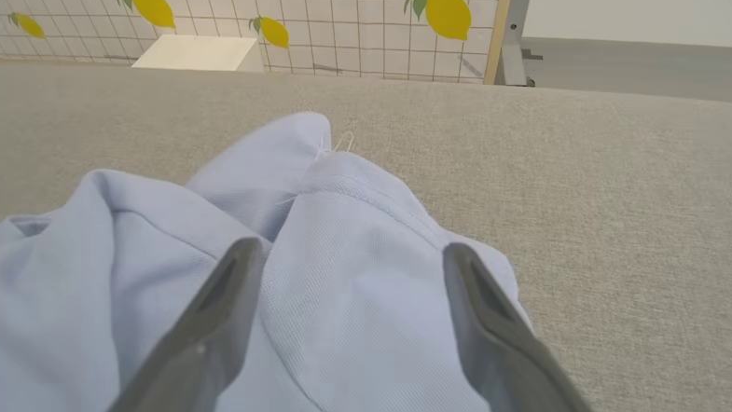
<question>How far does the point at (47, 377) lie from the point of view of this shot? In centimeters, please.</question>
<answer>~15.0 centimeters.</answer>
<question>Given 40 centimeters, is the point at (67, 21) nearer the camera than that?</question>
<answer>No.</answer>
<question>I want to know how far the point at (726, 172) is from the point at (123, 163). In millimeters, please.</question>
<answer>~412 millimeters.</answer>
